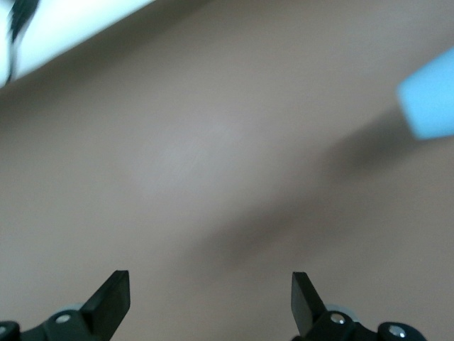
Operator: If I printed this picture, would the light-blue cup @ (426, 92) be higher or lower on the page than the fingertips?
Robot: In the picture, the light-blue cup @ (426, 92) appears higher than the fingertips.
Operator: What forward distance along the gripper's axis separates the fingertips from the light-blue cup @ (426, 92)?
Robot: Looking down the gripper's axis, the fingertips are behind the light-blue cup @ (426, 92) by 14.1 cm.
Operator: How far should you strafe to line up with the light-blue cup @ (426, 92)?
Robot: I need to move sideways to line up with the light-blue cup @ (426, 92), and the move is 22.2 cm to the right.
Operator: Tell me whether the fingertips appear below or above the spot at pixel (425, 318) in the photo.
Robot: In the photo, the fingertips are above the spot at pixel (425, 318).
